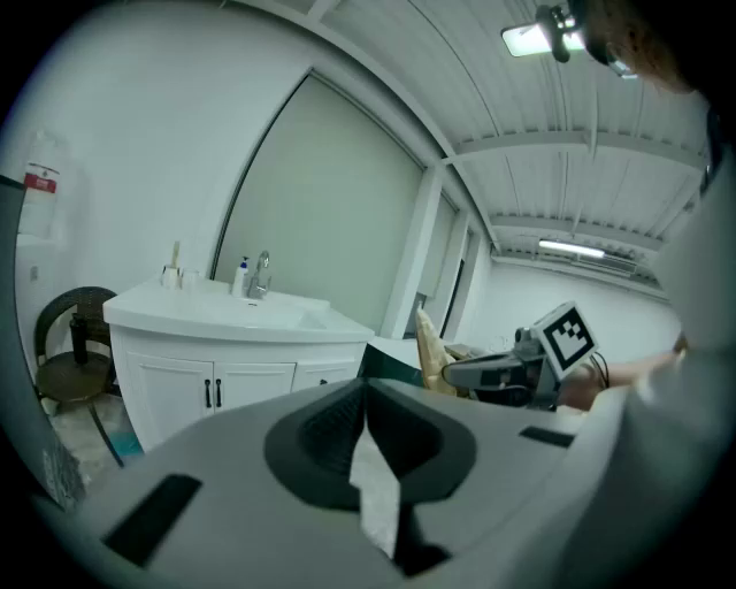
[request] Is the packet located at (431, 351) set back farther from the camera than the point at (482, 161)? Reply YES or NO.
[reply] NO
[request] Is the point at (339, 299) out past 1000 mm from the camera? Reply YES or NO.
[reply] YES
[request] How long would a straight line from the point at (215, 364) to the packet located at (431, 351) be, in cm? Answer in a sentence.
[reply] A string stretched from the point at (215, 364) to the packet located at (431, 351) would measure 61.2 cm.
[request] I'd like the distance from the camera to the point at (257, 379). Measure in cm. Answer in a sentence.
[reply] From where the picture was taken, the point at (257, 379) is about 51.7 cm away.
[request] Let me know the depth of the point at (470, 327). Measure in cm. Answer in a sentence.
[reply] The camera sees the point at (470, 327) at a depth of 349.3 cm.
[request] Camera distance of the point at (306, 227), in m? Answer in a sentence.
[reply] In camera coordinates, the point at (306, 227) has a depth of 1.118 m.
